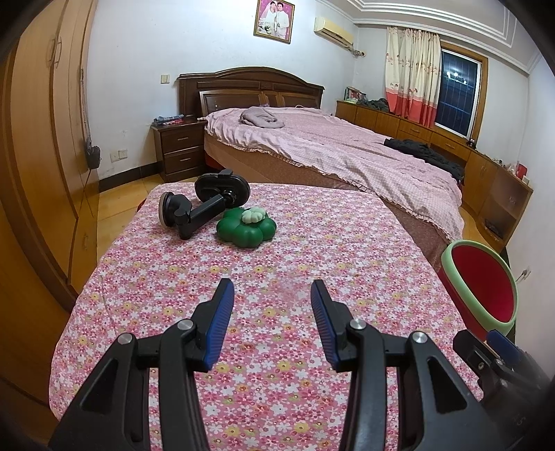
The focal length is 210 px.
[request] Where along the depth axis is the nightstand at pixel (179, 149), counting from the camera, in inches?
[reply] 63.3
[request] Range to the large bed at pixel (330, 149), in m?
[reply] 1.058
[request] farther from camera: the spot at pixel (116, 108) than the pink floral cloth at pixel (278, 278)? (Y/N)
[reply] Y.
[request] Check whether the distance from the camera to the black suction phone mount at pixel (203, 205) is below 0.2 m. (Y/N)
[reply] N.
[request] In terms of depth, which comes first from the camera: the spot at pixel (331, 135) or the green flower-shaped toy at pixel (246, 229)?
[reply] green flower-shaped toy at pixel (246, 229)
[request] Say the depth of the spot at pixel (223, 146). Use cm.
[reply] 150.1
